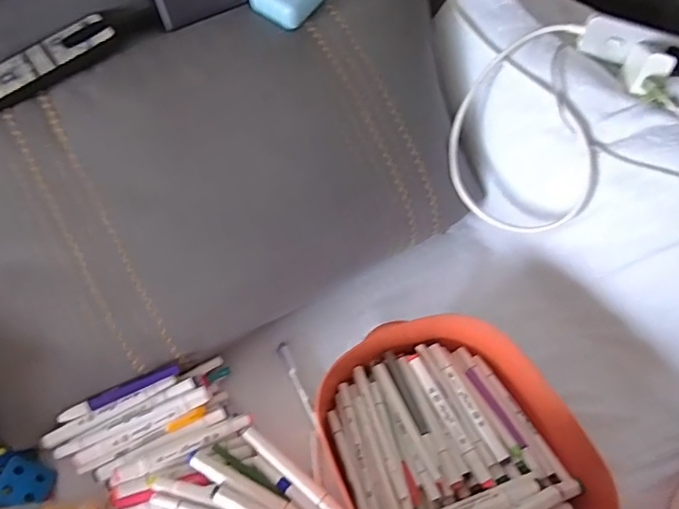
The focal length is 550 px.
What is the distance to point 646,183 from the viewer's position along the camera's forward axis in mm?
588

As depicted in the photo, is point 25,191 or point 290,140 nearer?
point 25,191

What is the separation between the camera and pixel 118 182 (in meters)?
0.592

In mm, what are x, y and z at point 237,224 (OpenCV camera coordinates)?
(-120, -35, 647)

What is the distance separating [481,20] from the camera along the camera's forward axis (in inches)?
29.08

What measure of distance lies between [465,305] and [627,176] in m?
0.247

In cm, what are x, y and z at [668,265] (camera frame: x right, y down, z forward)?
(34.0, 1.1, 56.8)

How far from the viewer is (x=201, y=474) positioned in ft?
1.863

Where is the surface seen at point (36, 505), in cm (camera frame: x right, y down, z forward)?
(-31.8, 26.3, 56.5)

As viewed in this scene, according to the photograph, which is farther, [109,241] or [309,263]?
[309,263]

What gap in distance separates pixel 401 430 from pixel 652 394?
281 mm

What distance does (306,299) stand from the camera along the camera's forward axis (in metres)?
0.687

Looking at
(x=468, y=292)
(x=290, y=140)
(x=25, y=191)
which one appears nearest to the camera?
(x=25, y=191)

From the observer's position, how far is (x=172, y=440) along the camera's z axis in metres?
0.578

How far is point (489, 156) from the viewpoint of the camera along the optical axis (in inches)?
28.97

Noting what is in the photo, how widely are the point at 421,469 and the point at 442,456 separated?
2.5cm

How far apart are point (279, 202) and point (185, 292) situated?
6.07 inches

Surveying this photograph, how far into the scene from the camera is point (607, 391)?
0.622 m

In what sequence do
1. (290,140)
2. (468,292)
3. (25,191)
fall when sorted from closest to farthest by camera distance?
(25,191)
(290,140)
(468,292)

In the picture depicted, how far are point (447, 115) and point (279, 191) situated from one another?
25.4 cm

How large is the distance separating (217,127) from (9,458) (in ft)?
1.442

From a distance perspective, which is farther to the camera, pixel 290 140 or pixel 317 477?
pixel 290 140

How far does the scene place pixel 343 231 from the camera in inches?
26.94
